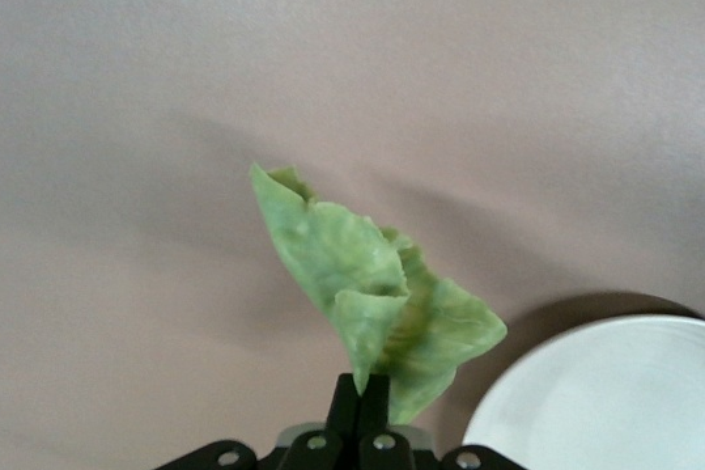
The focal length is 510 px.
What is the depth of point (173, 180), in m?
0.277
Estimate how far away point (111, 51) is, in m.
0.259
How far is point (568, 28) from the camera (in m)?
0.241
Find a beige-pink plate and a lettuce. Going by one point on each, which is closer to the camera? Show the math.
Beige-pink plate: pixel (641, 433), depth ≈ 29.6 cm
Lettuce: pixel (373, 287), depth ≈ 15.2 cm
Depths: 15.2 < 29.6
Closer to the camera: lettuce
